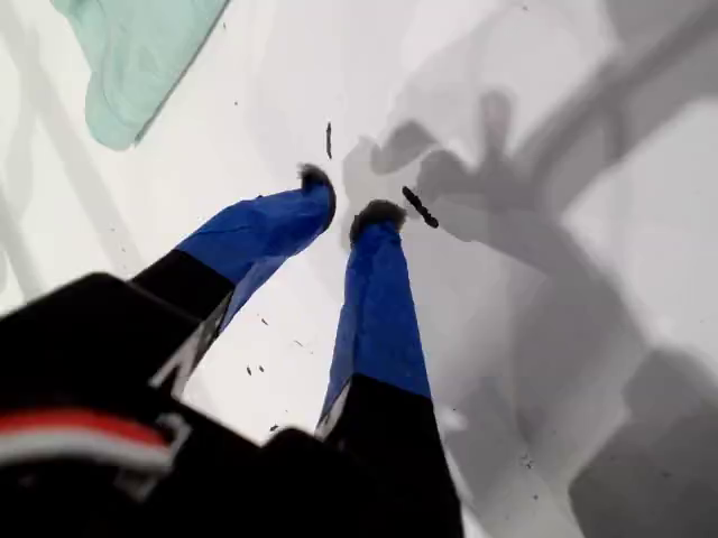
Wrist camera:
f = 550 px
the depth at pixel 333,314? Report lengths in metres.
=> 0.210 metres
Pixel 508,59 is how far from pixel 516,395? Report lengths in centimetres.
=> 9.6 centimetres
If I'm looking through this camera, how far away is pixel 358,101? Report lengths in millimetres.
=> 175 millimetres
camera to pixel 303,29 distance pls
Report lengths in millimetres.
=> 182 millimetres
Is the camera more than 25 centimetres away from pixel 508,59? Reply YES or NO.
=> NO
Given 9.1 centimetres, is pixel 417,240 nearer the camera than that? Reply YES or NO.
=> NO
